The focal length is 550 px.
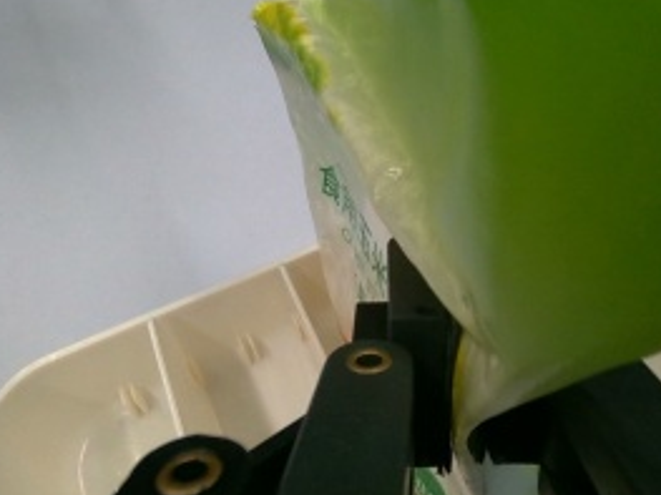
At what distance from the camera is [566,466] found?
0.065 metres

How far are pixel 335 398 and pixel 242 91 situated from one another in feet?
1.091

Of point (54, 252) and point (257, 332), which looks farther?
point (54, 252)

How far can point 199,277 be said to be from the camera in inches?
11.28

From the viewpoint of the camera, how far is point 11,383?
20.3 centimetres

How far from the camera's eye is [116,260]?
29.7cm

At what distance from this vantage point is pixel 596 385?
6.4 cm

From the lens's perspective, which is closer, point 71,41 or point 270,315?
point 270,315

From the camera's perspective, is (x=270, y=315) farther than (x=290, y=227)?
No

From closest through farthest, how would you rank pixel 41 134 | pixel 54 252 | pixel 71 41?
pixel 54 252, pixel 41 134, pixel 71 41

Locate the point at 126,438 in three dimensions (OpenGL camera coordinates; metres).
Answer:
(-0.082, -0.078, -0.238)

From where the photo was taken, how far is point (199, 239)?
30.1 centimetres

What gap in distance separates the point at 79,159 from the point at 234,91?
103 mm

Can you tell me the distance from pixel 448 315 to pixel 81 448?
20.5 cm

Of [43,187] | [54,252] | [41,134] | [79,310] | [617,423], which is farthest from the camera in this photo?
[41,134]

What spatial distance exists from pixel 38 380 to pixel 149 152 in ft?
0.558

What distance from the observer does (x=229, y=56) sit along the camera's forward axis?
39.3 cm

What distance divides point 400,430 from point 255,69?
1.175 ft

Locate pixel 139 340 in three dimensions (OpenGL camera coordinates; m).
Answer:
(-0.071, -0.035, -0.219)

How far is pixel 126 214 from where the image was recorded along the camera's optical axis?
0.315 m

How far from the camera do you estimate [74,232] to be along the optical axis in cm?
31.0

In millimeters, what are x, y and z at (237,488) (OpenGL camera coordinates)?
(-9, -24, -57)

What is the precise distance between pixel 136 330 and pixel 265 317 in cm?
5.1
